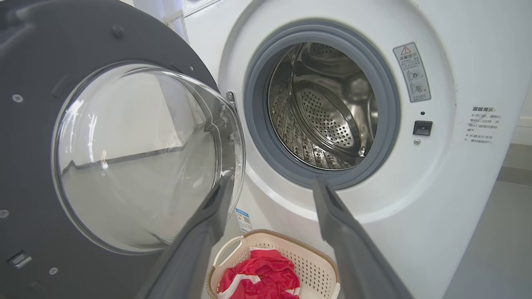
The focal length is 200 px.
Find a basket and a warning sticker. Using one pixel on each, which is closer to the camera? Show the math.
Basket: at (316, 270), depth ≈ 50.3 cm
Warning sticker: at (407, 54), depth ≈ 26.9 cm
Compare the depths: 26.9 < 50.3
Closer: warning sticker
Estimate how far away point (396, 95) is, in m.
0.296
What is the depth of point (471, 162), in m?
0.257
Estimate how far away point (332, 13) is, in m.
0.301
